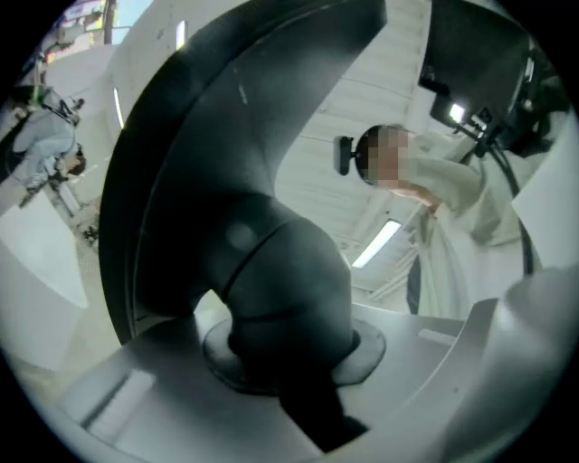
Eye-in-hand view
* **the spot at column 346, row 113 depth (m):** 1.10
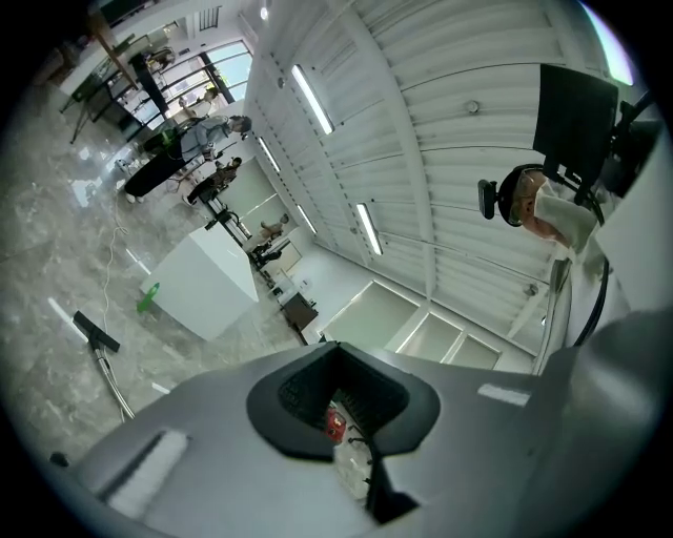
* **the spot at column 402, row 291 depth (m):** 3.47
